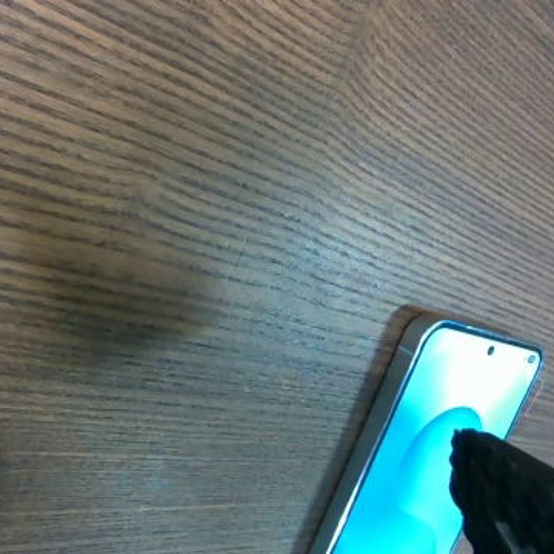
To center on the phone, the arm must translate right.
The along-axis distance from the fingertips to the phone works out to 57 millimeters.
